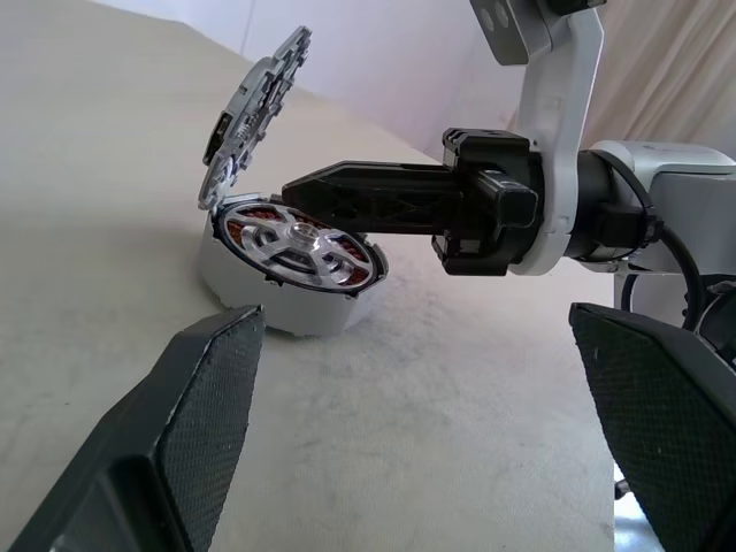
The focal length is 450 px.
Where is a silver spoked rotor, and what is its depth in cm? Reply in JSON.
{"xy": [297, 250], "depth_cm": 22.2}
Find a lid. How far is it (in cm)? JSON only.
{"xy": [223, 152], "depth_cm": 18.6}
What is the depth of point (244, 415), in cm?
9.0
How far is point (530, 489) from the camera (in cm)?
19.5
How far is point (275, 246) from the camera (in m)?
0.218
